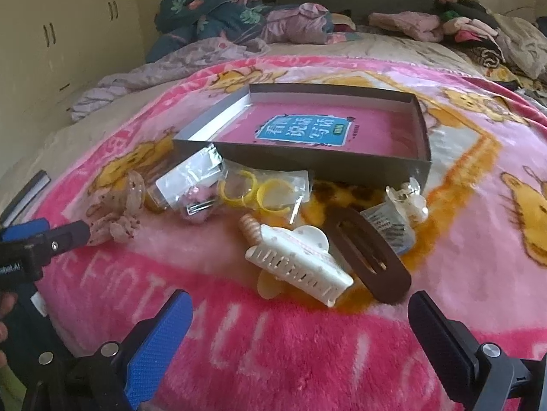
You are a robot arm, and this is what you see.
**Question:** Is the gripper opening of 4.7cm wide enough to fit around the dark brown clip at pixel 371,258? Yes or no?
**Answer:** Yes.

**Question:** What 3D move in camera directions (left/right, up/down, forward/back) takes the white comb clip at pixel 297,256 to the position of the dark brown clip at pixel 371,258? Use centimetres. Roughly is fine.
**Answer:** 5cm to the right / 0cm down / 1cm forward.

